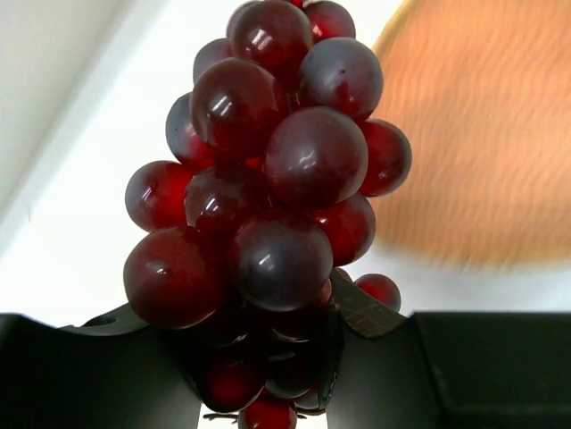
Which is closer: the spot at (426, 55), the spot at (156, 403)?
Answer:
The spot at (156, 403).
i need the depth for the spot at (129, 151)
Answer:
37.8 centimetres.
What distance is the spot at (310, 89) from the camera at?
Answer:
9.3 centimetres.
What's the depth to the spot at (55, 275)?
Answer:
44.8 centimetres.
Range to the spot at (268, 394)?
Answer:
11.7 centimetres.
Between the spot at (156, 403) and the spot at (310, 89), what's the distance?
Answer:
8.4 centimetres.
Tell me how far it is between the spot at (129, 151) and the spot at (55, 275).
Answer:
20.6 centimetres.
